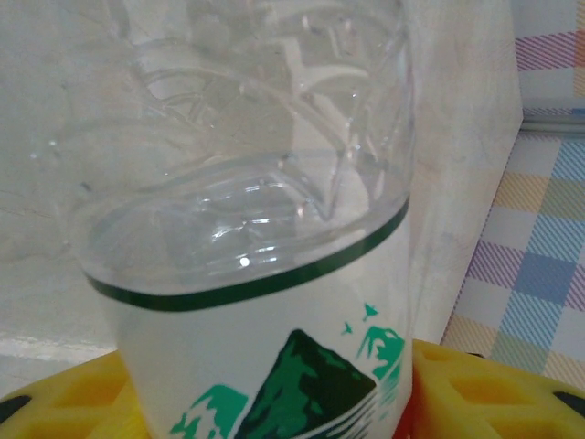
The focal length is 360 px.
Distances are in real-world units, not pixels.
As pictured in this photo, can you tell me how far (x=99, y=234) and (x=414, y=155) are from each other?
361mm

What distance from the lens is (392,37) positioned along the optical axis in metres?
0.337

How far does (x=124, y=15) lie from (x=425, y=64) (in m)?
0.335

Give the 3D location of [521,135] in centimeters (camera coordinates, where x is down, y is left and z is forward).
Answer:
(-20.0, -55.1, 83.7)

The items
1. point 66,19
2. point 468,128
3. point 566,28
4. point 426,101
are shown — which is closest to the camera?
point 66,19

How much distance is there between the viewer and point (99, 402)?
6.8 centimetres

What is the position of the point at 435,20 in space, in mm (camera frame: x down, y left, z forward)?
(-221, -164, 393)

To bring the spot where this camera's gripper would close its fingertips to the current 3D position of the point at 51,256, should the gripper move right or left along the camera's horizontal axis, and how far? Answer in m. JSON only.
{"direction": "left", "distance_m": 0.114}

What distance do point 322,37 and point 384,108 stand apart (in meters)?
0.122

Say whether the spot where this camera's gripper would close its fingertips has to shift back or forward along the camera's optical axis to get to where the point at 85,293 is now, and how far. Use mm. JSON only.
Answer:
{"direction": "forward", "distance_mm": 93}

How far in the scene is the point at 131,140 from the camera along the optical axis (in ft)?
0.601

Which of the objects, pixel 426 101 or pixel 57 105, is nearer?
pixel 57 105

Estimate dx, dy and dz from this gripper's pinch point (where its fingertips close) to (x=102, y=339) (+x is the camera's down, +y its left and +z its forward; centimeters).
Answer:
(3.1, 10.4, 10.6)

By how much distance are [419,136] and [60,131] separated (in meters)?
0.377

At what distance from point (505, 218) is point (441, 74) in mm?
499

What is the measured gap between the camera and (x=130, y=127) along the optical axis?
0.597 ft

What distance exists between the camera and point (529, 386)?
65 mm

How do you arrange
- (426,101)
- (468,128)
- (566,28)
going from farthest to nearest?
1. (566,28)
2. (468,128)
3. (426,101)

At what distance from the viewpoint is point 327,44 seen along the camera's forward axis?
0.892ft

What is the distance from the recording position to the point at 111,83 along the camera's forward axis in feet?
0.564

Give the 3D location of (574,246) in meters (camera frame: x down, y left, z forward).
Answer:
(0.051, -0.570, 0.704)

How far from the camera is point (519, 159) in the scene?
822 mm

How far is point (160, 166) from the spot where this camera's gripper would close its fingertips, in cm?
14.2

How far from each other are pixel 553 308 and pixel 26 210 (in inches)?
33.10

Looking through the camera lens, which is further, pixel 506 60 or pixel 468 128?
pixel 506 60

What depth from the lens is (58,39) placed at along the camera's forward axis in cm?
15.4

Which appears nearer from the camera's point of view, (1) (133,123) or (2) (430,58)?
(1) (133,123)
